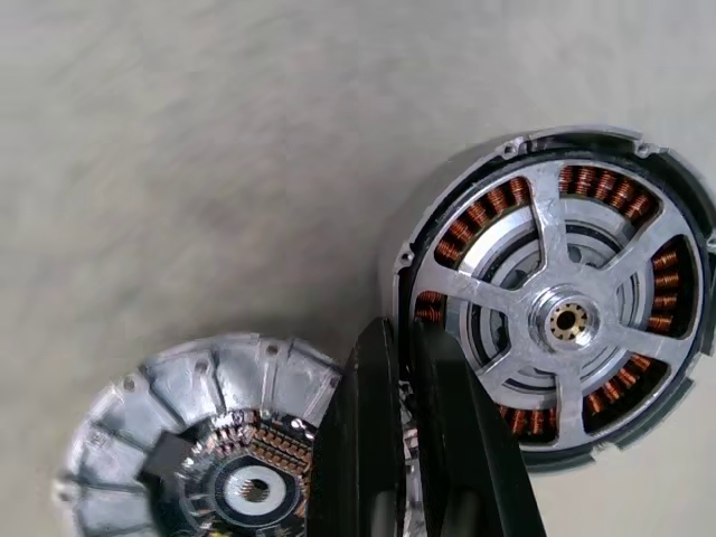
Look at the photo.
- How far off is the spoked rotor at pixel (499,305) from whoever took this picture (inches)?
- Approx. 3.7 inches
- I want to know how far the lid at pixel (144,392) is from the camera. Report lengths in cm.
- Approx. 9.3 centimeters
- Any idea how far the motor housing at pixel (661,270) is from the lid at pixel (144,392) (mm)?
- Approx. 118 millimeters
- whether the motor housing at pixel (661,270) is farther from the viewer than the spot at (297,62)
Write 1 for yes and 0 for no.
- 0
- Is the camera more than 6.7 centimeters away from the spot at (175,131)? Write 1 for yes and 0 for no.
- 1
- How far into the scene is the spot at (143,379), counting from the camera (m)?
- Approx. 0.092 meters
